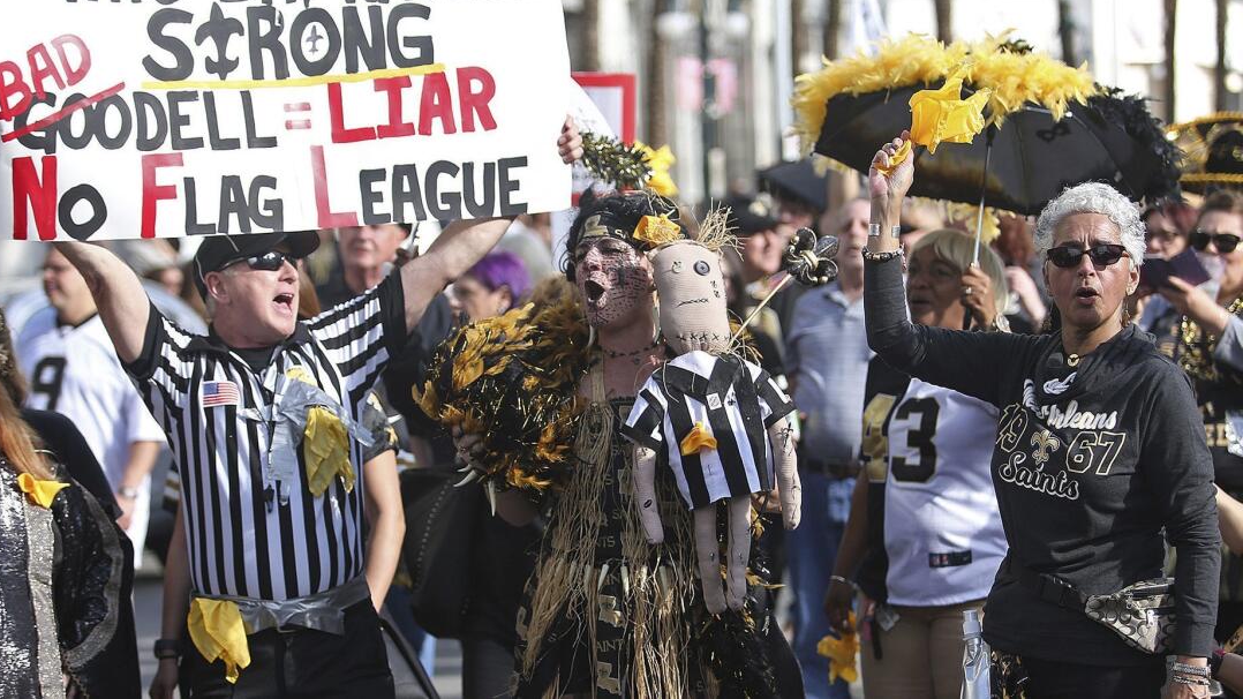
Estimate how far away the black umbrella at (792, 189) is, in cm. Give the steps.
Edge pixels: (758, 172), (827, 198)
True size ≈ 40.3 cm
Size in the image = √((827 - 758)² + (198 - 172)²) = 74 px
Focal length ≈ 3890 px
Depth = focal length × true size / size in the image = 3890 × 40.3 / 74 = 2118.5 cm
